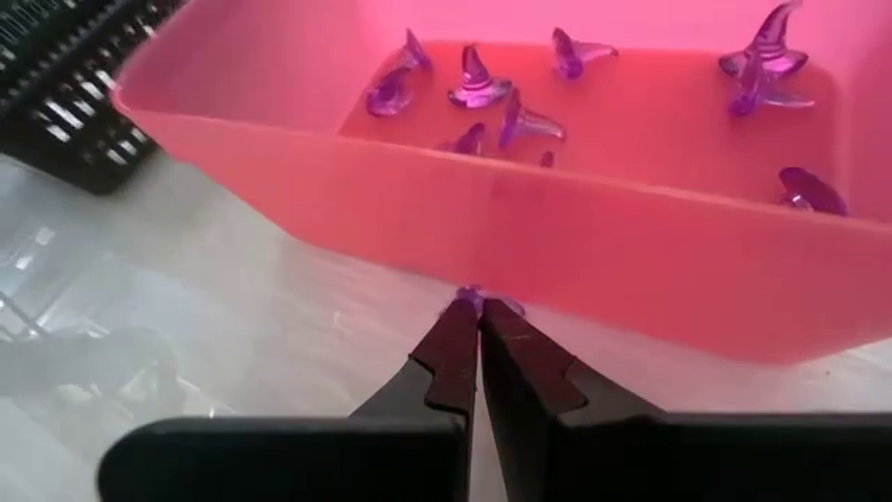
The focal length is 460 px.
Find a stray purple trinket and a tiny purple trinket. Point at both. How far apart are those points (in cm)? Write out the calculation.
Stray purple trinket: at (785, 62), depth ≈ 13.8 cm
Tiny purple trinket: at (481, 91), depth ≈ 17.0 cm
Difference across the image ≈ 9.1 cm
Depth difference = 17.0 - 13.8 = 3.2 cm
Straight-line distance = sqrt(difference across the image^2 + depth difference^2) = sqrt(9.1^2 + 3.2^2) = 9.6 cm
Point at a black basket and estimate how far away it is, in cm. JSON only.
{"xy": [78, 124], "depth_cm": 17.7}
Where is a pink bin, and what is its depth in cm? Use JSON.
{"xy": [643, 237], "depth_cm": 7.6}
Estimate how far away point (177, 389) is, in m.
0.143
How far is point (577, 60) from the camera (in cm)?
16.3
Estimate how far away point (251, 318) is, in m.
0.151
